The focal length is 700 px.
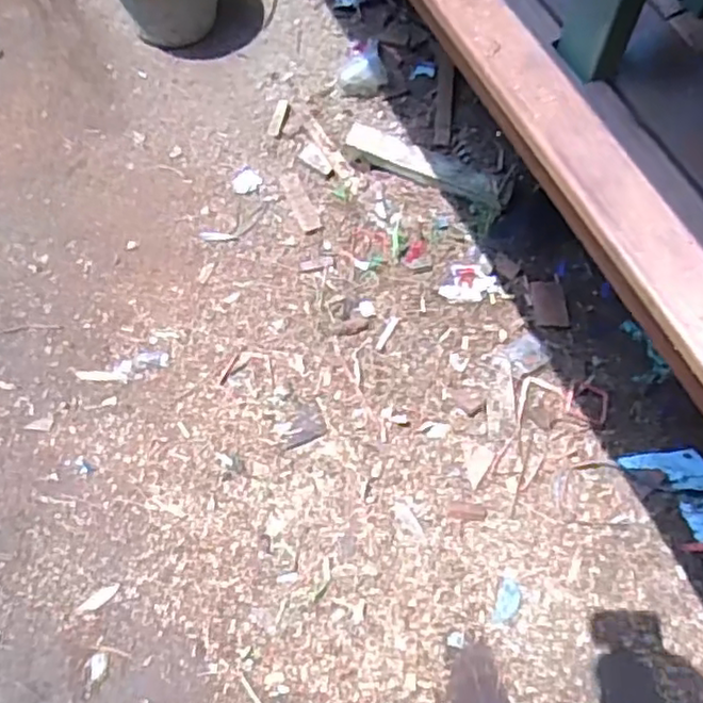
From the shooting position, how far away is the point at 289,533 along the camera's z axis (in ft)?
3.62

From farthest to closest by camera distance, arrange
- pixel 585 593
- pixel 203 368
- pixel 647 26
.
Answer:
1. pixel 203 368
2. pixel 585 593
3. pixel 647 26

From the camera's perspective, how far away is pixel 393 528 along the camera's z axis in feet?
3.55

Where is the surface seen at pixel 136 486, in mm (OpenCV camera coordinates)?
(-347, 218, 1124)

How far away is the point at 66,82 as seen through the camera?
1.40 meters

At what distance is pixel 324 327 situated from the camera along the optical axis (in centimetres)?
121.6

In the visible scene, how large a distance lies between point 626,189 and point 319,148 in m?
0.87

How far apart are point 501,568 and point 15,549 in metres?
0.75

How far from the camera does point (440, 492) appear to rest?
3.611 feet

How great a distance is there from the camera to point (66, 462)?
1.14m

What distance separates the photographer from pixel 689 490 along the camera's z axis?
107.6cm

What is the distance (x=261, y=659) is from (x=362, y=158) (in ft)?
2.91

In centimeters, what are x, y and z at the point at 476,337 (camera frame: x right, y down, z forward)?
(21.6, -2.5, 120.0)

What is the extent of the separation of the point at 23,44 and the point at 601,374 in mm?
1318

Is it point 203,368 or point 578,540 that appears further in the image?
point 203,368

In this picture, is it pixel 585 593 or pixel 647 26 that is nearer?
pixel 647 26

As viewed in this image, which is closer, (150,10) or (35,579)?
(35,579)

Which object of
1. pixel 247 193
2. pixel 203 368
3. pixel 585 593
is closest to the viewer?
pixel 585 593

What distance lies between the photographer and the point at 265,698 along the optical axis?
1.01 meters

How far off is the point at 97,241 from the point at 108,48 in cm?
44.9

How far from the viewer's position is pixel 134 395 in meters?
1.18

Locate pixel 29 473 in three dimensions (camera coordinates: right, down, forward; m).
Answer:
(-0.521, 0.197, 1.127)

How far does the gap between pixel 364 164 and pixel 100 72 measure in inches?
22.91
